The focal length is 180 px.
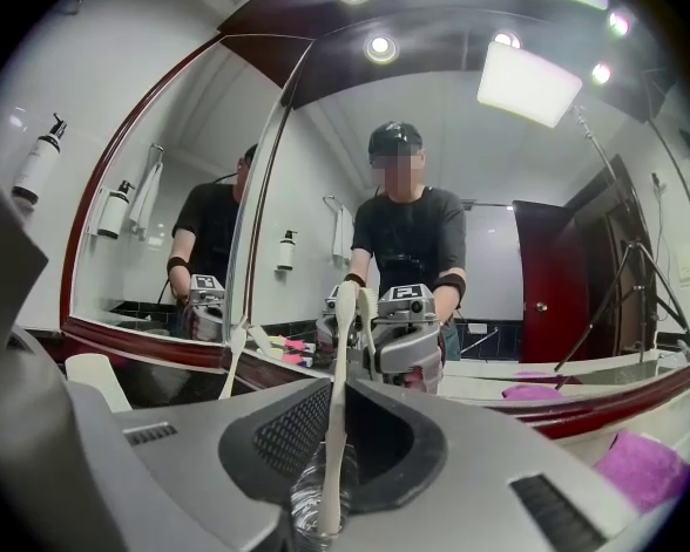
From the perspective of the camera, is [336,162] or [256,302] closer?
[256,302]

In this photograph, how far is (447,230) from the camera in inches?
21.82

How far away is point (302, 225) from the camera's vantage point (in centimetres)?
85.3

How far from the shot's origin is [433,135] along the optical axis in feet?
3.325

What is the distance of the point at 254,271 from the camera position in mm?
580

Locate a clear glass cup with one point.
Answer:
(312, 501)

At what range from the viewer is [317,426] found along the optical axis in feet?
0.266

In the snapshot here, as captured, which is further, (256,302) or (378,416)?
(256,302)

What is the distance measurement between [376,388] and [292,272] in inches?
29.40

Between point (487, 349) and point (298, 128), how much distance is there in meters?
2.794

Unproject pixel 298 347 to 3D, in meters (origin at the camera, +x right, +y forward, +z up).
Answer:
(-0.167, 0.592, -0.257)

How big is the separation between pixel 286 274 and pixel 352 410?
0.716 m

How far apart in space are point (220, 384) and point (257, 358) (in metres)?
0.092

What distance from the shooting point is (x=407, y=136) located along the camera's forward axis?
45.2 centimetres

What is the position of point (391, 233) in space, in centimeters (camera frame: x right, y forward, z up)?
(18.4, 68.4, 16.9)

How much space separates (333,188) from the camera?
1.168 m

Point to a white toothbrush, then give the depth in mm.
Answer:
(336,395), 97 mm

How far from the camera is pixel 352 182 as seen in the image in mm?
1489

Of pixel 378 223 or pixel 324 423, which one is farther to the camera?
pixel 378 223
